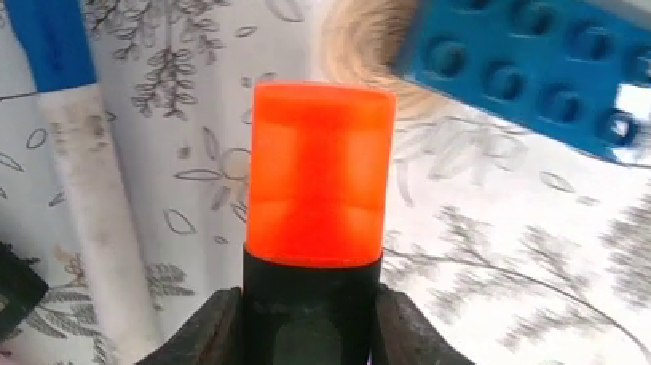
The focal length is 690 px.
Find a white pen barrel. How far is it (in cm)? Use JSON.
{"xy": [71, 109], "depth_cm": 16.8}
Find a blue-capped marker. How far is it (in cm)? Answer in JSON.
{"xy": [42, 2], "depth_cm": 15.8}
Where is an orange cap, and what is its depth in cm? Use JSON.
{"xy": [319, 125], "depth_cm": 12.1}
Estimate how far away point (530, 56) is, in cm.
16.2
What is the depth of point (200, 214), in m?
0.19
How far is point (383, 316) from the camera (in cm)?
12.4
